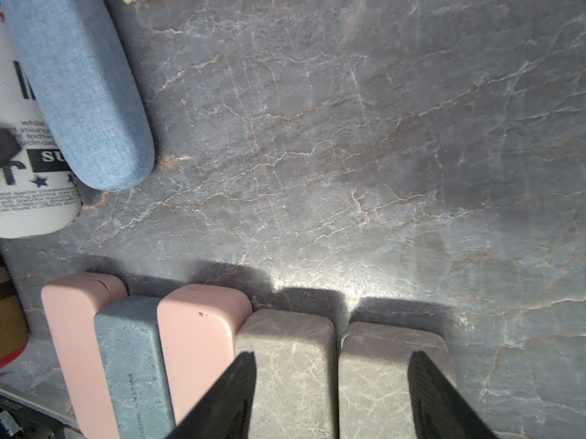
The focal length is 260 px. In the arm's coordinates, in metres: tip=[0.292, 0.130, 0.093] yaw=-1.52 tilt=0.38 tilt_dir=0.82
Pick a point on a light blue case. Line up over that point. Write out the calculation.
Light blue case: at (65, 42)
Spot straight below the gripper: (362, 279)
Gap right in the image: about -0.178 m
Gap up in the image: about 0.138 m
Image right, in the arm's axes = (cos(yaw), sin(yaw)) = (cos(-1.52), sin(-1.52)) = (0.051, -0.999)
Image up, in the arm's axes = (-sin(yaw), cos(yaw)) = (0.999, 0.051)
Move = gap right * image right + gap up * image up = -0.178 * (0.051, -0.999) + 0.138 * (0.999, 0.051) = (0.129, 0.185) m
Target = tip + move = (0.292, 0.130) + (0.129, 0.185) = (0.421, 0.315) m
Distance to move = sqrt(0.129^2 + 0.185^2) = 0.226 m
Already lined up (within 0.02 m)? 0.226 >= 0.02, so no
